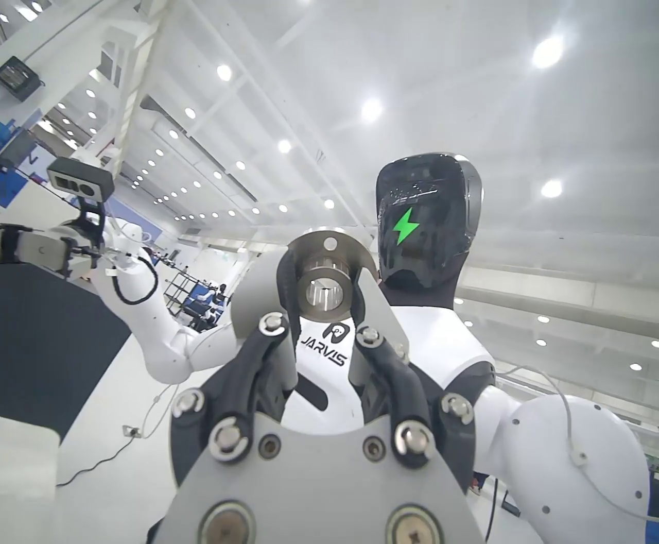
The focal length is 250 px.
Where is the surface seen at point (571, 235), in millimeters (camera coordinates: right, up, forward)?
(4880, 785, 4501)

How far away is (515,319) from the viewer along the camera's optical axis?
240.24 inches

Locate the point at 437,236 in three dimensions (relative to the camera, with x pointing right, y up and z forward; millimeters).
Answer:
(180, 60, 377)

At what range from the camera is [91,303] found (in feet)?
2.979

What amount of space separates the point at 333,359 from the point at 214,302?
20.012 ft

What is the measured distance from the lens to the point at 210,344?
1.785 ft

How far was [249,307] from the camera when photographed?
0.324 ft

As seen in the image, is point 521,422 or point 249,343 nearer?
point 249,343

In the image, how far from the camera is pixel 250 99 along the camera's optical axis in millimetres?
4886

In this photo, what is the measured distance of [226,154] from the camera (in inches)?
257.66

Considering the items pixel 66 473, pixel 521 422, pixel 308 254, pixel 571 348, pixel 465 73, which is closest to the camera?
pixel 308 254

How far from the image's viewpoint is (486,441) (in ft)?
0.800

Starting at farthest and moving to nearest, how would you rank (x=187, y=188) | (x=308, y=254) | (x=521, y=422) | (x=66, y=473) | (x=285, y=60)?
(x=187, y=188) > (x=285, y=60) > (x=66, y=473) > (x=521, y=422) > (x=308, y=254)

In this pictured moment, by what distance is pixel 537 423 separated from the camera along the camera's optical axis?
0.227 m

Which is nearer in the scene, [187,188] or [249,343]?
[249,343]

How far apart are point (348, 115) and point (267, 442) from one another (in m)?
5.313

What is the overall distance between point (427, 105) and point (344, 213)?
3235 mm

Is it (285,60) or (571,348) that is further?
(571,348)

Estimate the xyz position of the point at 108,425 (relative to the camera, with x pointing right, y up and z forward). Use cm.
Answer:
(-148.2, -104.3, 159.8)

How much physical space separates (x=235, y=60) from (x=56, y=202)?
16.569ft

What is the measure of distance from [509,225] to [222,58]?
6491 mm

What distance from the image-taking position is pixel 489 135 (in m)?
3.816

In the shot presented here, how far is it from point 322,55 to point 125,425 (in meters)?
5.283
